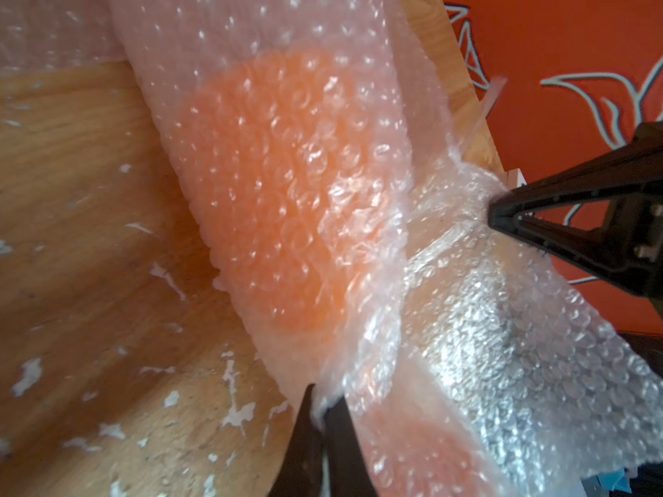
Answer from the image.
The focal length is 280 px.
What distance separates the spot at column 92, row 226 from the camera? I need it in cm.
Roughly 11.2cm.

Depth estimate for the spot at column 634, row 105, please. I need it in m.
Roughly 0.402m.

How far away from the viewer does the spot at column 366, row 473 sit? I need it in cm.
Roughly 6.3cm.

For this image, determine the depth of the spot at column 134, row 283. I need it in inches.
Roughly 4.7in.

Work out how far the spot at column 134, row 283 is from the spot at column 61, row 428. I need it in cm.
Roughly 5.2cm.

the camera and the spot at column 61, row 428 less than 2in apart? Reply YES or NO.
NO.

